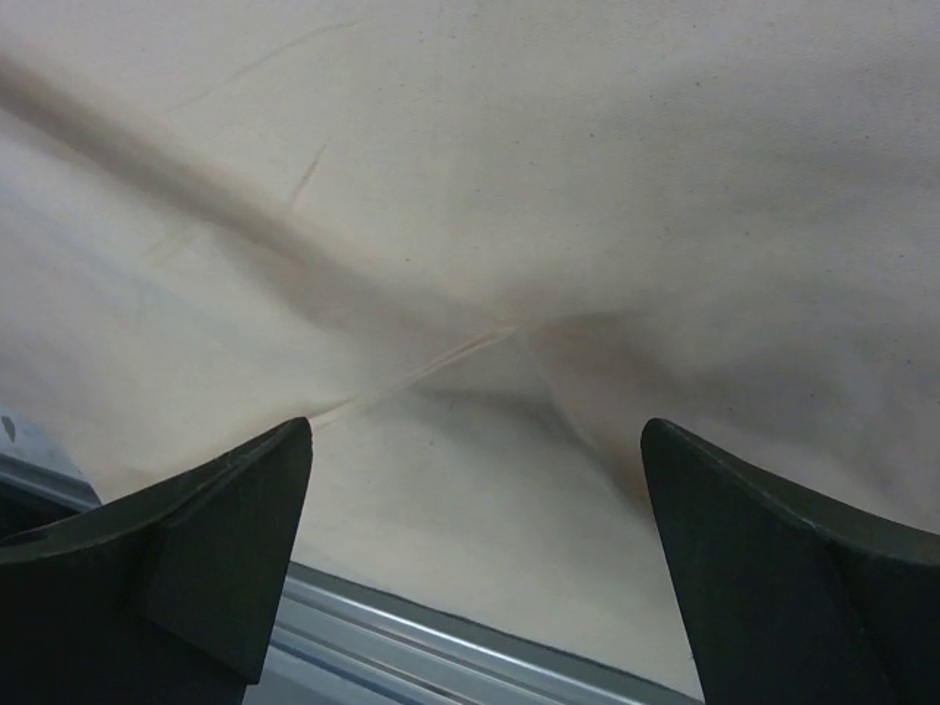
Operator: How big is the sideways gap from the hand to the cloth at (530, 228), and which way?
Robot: right by 1.5 centimetres
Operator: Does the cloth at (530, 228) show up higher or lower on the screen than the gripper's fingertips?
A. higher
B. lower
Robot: A
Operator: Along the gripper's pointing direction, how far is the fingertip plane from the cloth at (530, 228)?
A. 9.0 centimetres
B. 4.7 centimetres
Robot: B
